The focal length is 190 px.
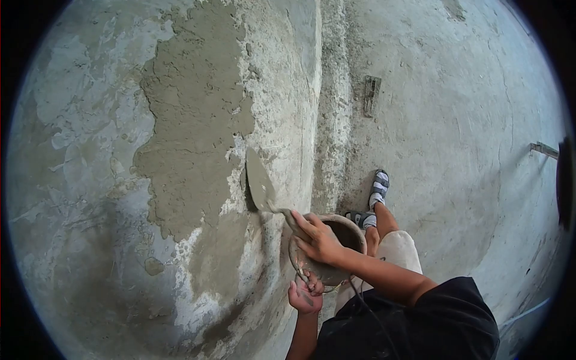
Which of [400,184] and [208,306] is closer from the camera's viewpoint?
[208,306]

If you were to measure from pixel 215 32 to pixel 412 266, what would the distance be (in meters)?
0.786

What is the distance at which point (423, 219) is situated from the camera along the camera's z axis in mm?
1027

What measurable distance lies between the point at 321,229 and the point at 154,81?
42.7cm

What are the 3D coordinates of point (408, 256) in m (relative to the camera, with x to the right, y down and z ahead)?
(0.416, 0.252, 0.502)

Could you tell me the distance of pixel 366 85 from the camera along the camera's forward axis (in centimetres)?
100.0

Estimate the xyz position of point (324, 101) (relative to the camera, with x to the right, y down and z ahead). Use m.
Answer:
(0.233, -0.518, 1.069)

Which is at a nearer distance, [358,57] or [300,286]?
[300,286]

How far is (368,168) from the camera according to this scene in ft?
3.671

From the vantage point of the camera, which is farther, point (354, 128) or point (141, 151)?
point (354, 128)

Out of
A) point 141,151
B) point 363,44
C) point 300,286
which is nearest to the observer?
point 141,151

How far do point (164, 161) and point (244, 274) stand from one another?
0.379 metres

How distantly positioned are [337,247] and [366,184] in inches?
33.62

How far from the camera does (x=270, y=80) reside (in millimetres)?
458

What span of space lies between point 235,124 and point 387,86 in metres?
1.079

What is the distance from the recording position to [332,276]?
63.3 centimetres

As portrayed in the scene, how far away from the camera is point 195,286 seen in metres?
0.283

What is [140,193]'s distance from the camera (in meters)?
0.180

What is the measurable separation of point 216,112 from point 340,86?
1.003 metres

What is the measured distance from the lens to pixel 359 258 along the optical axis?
1.283ft

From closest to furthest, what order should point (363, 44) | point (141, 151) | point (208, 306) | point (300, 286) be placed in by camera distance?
1. point (141, 151)
2. point (208, 306)
3. point (300, 286)
4. point (363, 44)

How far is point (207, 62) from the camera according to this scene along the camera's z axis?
237 mm

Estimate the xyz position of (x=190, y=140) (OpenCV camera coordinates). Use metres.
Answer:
(-0.149, -0.066, 0.250)
